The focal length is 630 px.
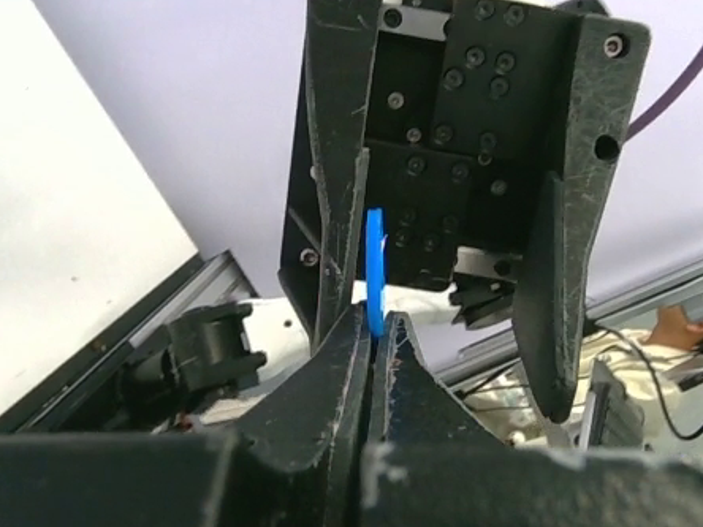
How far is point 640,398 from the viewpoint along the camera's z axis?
2.725 ft

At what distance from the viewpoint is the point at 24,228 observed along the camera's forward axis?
591 millimetres

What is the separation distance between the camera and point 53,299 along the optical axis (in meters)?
0.58

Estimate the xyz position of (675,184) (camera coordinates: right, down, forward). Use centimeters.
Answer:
(40.0, -9.8, 73.5)

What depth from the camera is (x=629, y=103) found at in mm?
178

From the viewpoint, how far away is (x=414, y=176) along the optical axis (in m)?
0.21

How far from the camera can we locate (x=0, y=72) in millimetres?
650

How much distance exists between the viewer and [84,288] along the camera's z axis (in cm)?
62.6

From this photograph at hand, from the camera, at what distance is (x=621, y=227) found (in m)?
0.77

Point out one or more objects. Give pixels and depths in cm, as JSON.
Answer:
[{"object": "tag", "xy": [374, 266], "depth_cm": 12.2}]

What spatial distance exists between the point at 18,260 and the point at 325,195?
1.629ft

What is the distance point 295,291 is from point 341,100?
0.06m

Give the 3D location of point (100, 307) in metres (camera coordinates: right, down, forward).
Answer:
(-0.247, 0.043, 0.635)

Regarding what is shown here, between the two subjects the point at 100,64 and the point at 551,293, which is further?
the point at 100,64

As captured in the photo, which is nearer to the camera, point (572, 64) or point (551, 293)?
point (551, 293)

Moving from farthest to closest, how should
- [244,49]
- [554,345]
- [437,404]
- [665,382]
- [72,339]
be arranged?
1. [244,49]
2. [665,382]
3. [72,339]
4. [554,345]
5. [437,404]

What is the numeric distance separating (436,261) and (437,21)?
80mm
